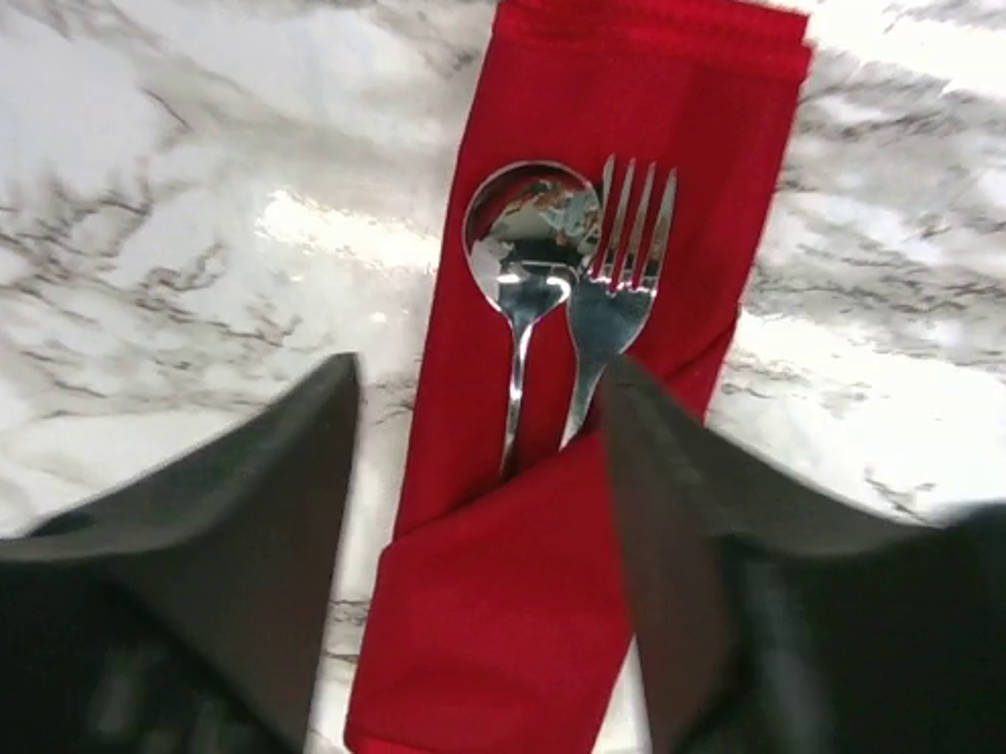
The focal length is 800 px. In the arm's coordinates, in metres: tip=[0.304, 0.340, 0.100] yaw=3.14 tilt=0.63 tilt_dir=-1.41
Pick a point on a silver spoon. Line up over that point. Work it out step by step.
Silver spoon: at (535, 214)
Where the gripper would land: (518, 283)
Offset right in the image ≈ 0.005 m
Offset up in the image ≈ 0.019 m
Image right, in the arm's axes = (cos(yaw), sin(yaw)) = (cos(3.14), sin(3.14)) = (-1.000, 0.002)
Image up, in the arm's axes = (-sin(yaw), cos(yaw)) = (-0.002, -1.000)
Move = offset right · image right + offset up · image up = 0.005 · (-1.000, 0.002) + 0.019 · (-0.002, -1.000) = (-0.005, -0.019) m
Target = tip + move = (0.304, 0.340) + (-0.005, -0.019) = (0.299, 0.321) m
Length of the move = √((-0.005)² + (-0.019)²) = 0.01965 m
Lined up before moving (within 0.02 m)? 0.01965 < 0.02, so yes
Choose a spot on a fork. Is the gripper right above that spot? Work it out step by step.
Fork: at (612, 301)
Where the gripper would land: (518, 283)
Offset right in the image ≈ 0.025 m
Offset up in the image ≈ -0.005 m
Image right, in the arm's axes = (cos(yaw), sin(yaw)) = (cos(3.14), sin(3.14)) = (-1.000, 0.002)
Image up, in the arm's axes = (-sin(yaw), cos(yaw)) = (-0.002, -1.000)
Move = offset right · image right + offset up · image up = 0.025 · (-1.000, 0.002) + (-0.005) · (-0.002, -1.000) = (-0.025, 0.005) m
Target = tip + move = (0.304, 0.340) + (-0.025, 0.005) = (0.279, 0.345) m
Length of the move = √((-0.025)² + 0.005²) = 0.025 m
Lined up (within 0.02 m)? 0.025 ≥ 0.02, so no
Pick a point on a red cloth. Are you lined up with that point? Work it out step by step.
Red cloth: at (494, 647)
Where the gripper would land: (518, 283)
Offset right in the image ≈ -0.009 m
Offset up in the image ≈ -0.116 m
Image right, in the arm's axes = (cos(yaw), sin(yaw)) = (cos(3.14), sin(3.14)) = (-1.000, 0.002)
Image up, in the arm's axes = (-sin(yaw), cos(yaw)) = (-0.002, -1.000)
Move = offset right · image right + offset up · image up = -0.009 · (-1.000, 0.002) + (-0.116) · (-0.002, -1.000) = (0.009, 0.116) m
Target = tip + move = (0.304, 0.340) + (0.009, 0.116) = (0.313, 0.456) m
Length of the move = √(0.009² + 0.116²) = 0.116 m
Lined up (within 0.02 m)? 0.116 ≥ 0.02, so no
